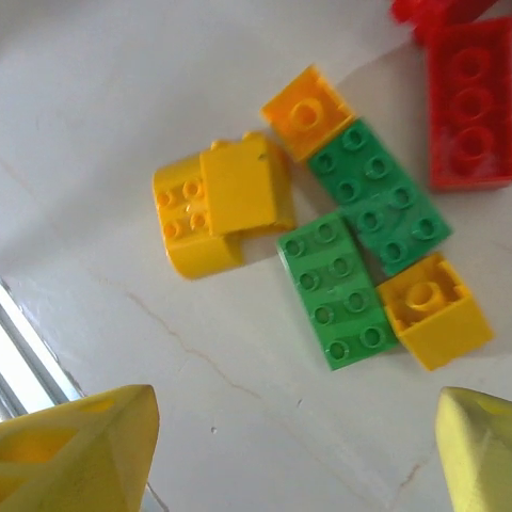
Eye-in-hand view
**Which side of the red lego at (x=472, y=91) are the gripper jaws on in the image, right or left?**
left

**Answer up or down. In the frame, which way is the red lego at (x=472, y=91) from the green brick at (x=320, y=256)?**
up

**Is the green brick at (x=320, y=256) to the left of the fingers? True or false?**
false

